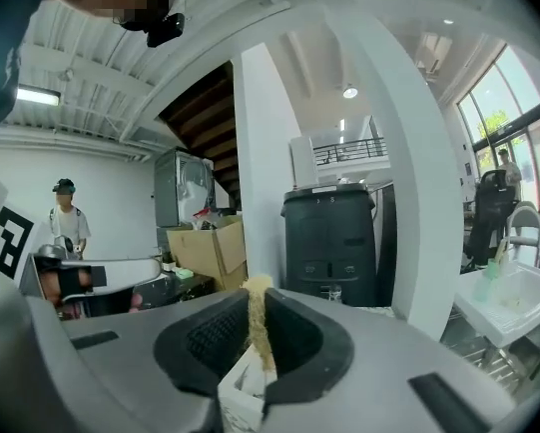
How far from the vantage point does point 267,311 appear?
10.0cm

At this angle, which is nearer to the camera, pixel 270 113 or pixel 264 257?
pixel 264 257

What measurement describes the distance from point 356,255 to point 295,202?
0.462m

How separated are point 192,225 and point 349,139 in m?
6.302

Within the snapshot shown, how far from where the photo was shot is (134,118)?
1337mm

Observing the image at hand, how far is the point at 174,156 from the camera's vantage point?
4.312 feet

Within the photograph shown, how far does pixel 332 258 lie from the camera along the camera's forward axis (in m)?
0.820

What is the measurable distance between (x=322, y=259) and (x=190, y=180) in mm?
1463

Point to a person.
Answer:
(67,222)

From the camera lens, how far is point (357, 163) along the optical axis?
208.04 inches

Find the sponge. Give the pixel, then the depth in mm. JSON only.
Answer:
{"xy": [258, 330], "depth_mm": 102}

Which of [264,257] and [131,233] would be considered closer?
[264,257]

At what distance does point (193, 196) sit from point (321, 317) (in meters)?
1.665

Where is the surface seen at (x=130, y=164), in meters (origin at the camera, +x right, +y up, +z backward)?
(-2.737, 1.036, -2.179)

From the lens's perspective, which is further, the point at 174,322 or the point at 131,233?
the point at 131,233

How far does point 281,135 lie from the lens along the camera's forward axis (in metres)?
1.700

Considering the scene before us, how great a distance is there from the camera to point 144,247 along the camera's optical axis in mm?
2384

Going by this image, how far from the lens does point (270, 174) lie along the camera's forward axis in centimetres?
120.5

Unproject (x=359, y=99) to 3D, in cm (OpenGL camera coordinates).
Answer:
(302.5, 378.6, -387.1)
